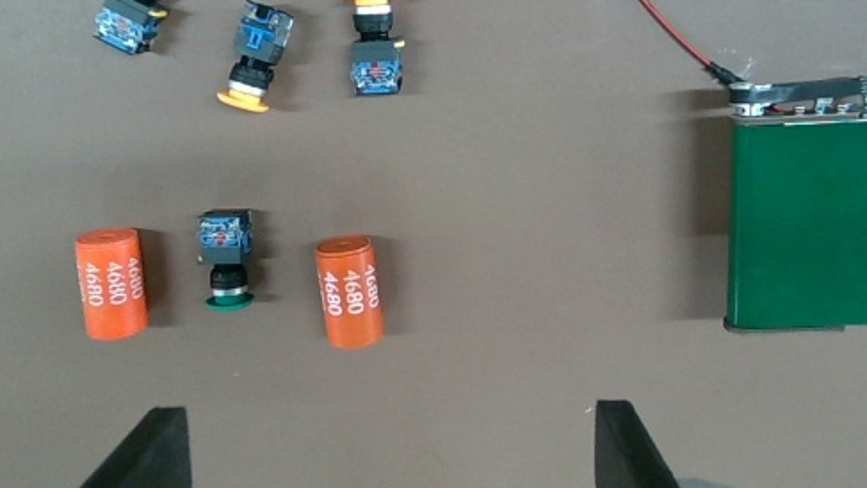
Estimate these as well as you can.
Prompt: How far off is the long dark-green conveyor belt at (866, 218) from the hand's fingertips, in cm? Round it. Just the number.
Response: 44

